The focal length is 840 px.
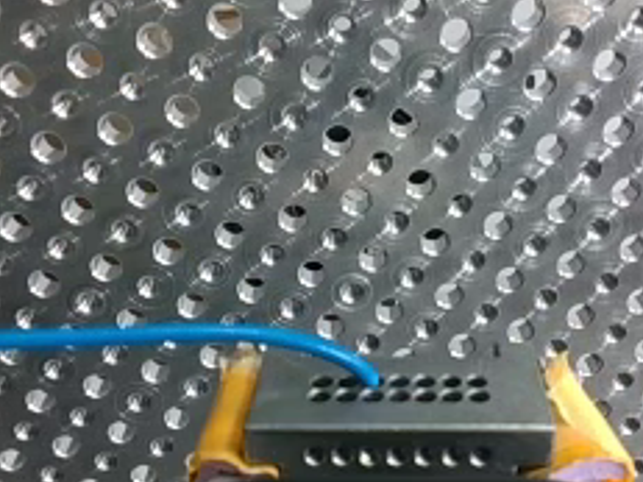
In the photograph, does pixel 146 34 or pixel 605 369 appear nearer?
pixel 146 34

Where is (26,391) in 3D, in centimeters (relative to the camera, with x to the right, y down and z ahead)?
(-9.7, 5.0, 28.5)

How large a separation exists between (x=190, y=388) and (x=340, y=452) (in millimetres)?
181

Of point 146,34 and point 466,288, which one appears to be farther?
point 466,288

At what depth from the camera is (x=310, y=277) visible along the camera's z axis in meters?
0.268

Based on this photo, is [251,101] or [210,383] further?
[210,383]

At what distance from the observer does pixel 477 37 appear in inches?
9.16

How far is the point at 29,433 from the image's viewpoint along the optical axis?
29.6 centimetres

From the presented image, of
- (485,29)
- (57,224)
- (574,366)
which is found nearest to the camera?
(485,29)

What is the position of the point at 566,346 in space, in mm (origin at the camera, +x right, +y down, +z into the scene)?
(82, 36, 276)

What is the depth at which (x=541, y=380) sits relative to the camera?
0.387 feet

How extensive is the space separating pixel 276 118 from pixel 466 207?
6.4 cm

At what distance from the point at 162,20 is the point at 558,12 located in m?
0.107

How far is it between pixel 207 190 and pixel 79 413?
97mm

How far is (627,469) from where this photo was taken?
111 millimetres

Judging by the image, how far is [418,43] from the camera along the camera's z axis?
0.233m

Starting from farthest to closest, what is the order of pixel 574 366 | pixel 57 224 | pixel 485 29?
pixel 574 366, pixel 57 224, pixel 485 29

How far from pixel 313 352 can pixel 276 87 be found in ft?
0.437

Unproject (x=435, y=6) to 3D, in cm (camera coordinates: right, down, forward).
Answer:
(3.1, -6.4, 22.9)

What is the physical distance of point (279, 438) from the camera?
11.2 centimetres

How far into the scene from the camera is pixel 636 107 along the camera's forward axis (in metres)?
0.240

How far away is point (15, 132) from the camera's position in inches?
9.70

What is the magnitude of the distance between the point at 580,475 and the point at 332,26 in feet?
0.507
